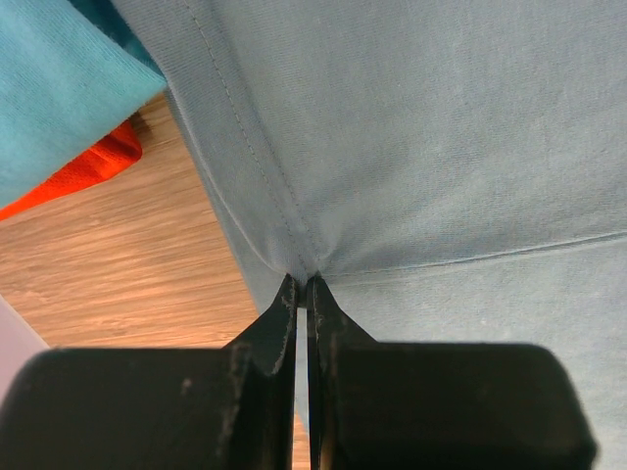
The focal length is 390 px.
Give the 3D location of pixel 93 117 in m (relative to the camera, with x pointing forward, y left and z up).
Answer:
(0.096, 0.056, 0.030)

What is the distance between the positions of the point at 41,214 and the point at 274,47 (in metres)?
0.13

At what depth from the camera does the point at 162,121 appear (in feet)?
0.43

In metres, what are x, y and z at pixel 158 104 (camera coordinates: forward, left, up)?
(0.127, 0.052, 0.044)

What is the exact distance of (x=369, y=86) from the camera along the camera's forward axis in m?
0.12

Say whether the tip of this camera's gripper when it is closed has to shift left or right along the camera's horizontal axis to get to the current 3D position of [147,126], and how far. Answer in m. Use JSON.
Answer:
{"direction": "left", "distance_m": 0.055}

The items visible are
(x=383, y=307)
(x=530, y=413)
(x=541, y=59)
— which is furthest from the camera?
(x=383, y=307)

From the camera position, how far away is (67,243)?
6.78 inches

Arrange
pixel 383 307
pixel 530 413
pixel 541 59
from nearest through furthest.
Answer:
1. pixel 530 413
2. pixel 541 59
3. pixel 383 307

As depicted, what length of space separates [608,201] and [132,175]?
0.16m

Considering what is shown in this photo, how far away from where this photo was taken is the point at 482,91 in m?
0.11

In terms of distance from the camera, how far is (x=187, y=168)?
0.455ft

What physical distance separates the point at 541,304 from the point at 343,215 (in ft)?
0.26

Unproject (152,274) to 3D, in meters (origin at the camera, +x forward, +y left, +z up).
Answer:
(0.172, 0.073, -0.017)

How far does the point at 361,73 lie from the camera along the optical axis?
4.48 inches

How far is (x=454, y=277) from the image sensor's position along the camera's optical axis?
0.476 ft

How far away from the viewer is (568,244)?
0.13 metres

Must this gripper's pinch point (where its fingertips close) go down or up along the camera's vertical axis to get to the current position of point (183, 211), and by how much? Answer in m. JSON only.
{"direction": "up", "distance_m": 0.028}

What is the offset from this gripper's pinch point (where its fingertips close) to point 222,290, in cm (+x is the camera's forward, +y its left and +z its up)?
(1.9, 3.7, -0.5)

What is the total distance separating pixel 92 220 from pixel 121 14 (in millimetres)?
94

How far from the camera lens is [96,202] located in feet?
0.51

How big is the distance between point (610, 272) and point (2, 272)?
0.27 meters

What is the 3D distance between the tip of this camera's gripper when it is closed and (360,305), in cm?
2.8

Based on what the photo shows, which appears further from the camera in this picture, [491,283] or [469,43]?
[491,283]

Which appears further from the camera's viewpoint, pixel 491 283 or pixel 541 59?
pixel 491 283

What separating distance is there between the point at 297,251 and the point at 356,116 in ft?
0.19

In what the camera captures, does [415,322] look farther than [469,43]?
Yes
